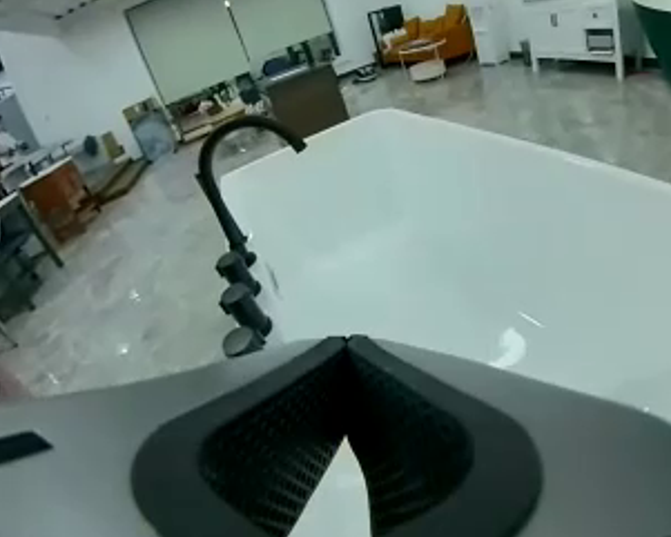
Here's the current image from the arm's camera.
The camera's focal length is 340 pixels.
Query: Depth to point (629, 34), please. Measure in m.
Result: That's 1.75 m.
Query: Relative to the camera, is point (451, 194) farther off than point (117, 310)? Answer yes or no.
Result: no
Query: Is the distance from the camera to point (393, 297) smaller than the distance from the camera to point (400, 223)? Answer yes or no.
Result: yes
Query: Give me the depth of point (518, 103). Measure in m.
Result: 2.25 m, roughly.
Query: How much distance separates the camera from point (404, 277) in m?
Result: It's about 1.19 m away.
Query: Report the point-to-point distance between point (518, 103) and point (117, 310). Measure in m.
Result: Approximately 3.18 m.
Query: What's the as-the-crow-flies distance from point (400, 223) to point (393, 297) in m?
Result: Roughly 0.38 m.
